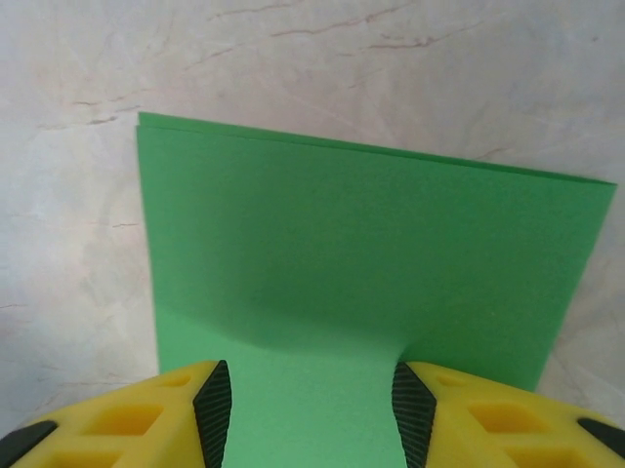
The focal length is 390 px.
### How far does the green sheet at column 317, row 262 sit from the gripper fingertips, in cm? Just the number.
2.9

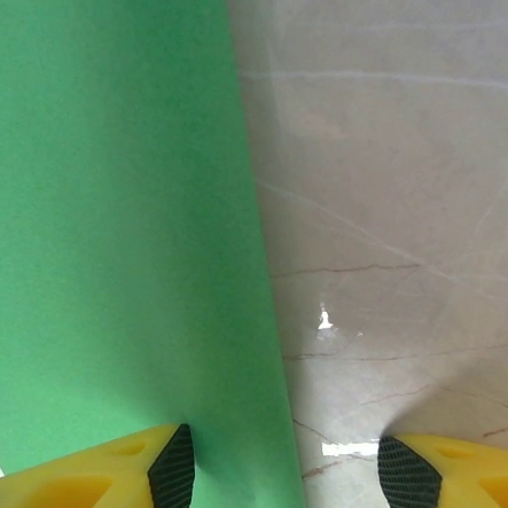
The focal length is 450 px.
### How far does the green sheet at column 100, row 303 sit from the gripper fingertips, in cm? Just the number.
4.8

